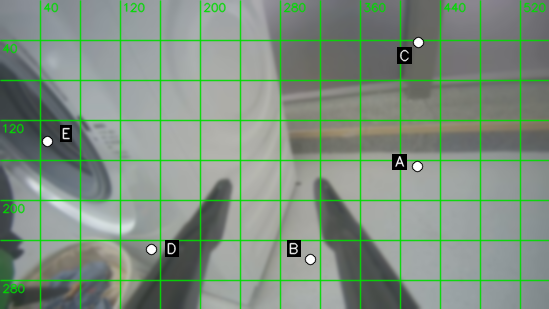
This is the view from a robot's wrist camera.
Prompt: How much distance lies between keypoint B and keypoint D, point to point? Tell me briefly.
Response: That's roughly 370 mm.

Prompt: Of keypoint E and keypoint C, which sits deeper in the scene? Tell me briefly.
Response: That's keypoint C.

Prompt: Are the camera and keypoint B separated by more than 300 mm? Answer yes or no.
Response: yes

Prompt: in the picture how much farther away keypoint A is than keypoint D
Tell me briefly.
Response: Roughly 300 mm.

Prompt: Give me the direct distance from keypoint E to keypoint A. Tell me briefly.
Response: About 1052 mm, straight-line.

